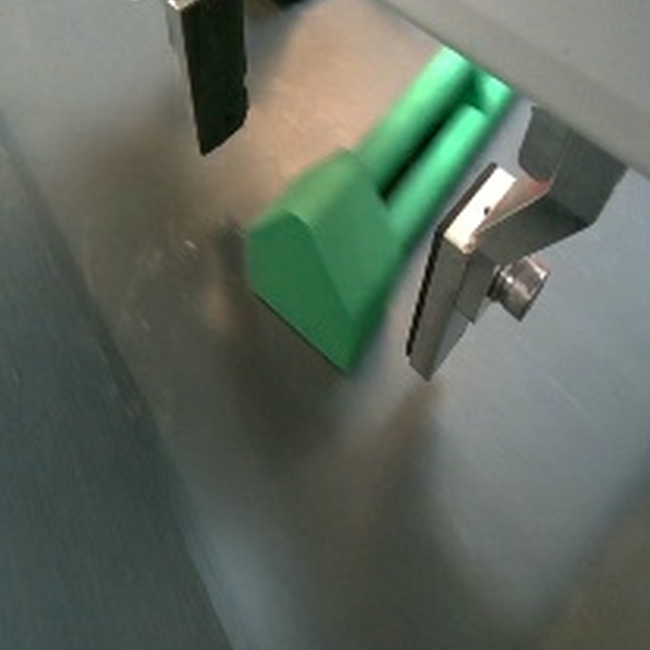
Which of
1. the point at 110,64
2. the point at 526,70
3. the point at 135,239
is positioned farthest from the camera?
the point at 110,64

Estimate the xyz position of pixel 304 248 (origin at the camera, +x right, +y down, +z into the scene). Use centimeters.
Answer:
(-0.6, -1.5, 13.0)

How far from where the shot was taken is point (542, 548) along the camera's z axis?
129mm

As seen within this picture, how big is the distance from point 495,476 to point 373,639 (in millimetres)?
47

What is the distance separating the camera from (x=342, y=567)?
0.124m

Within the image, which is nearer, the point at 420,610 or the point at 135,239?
the point at 420,610

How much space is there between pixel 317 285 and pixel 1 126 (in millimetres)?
155

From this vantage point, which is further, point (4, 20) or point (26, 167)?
point (4, 20)

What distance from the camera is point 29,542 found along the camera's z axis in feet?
0.295

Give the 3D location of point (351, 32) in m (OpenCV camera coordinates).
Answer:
(0.012, -0.103, 0.229)

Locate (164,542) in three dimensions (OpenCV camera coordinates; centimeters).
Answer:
(-3.7, 3.8, 11.0)

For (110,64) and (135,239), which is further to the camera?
(110,64)

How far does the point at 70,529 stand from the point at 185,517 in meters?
0.035

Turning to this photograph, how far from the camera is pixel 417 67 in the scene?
21.8 centimetres

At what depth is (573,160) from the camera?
0.259 feet

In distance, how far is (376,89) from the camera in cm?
21.0

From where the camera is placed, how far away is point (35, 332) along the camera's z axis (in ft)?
0.408

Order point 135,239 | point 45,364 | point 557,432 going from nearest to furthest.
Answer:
1. point 45,364
2. point 557,432
3. point 135,239

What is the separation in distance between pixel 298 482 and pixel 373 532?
22 millimetres

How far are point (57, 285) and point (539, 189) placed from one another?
0.427 ft

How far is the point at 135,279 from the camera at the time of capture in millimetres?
161

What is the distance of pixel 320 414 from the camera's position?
0.142 metres

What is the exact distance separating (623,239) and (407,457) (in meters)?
0.104
